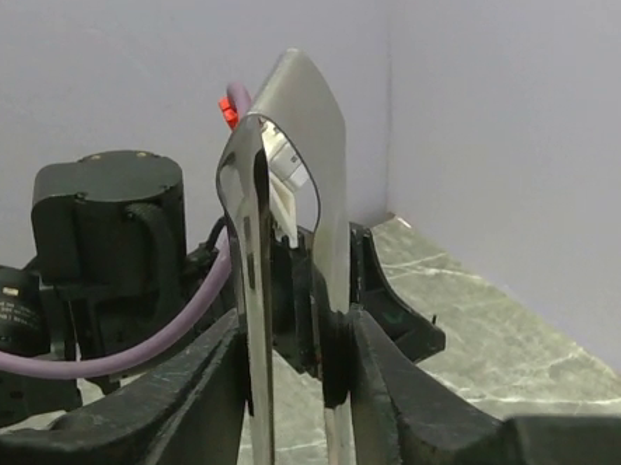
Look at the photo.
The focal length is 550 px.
- Report the depth value at the point at (x=415, y=28). [mm] Tell me briefly.
- The range from the camera to the point at (x=415, y=28) is 699 mm.
- What is the distance between the camera and the point at (x=589, y=209)? [mm] Tell me briefly.
- The depth of the point at (x=589, y=209) is 560 mm.
- Looking at this photo, what's the depth of the point at (x=133, y=115)? [mm] Tell me briefly.
- In this image, the depth of the point at (x=133, y=115) is roughly 619 mm.
- Let me check the distance from the point at (x=415, y=28) to the point at (x=589, y=209). [mm] Tell me briefly.
- The real-world distance between the point at (x=415, y=28) and the point at (x=589, y=209) is approximately 312 mm.
- the point at (x=489, y=203) further from lens than the point at (x=118, y=226)
True or false?
- True.
- What's the depth to the point at (x=425, y=408)? [mm] Tell me briefly.
- The z-distance from the camera to the point at (x=425, y=408) is 80 mm.
- How far away from the viewer does the point at (x=405, y=123) sit? [mm] Tell me briefly.
- The point at (x=405, y=123) has a depth from the camera of 781 mm.
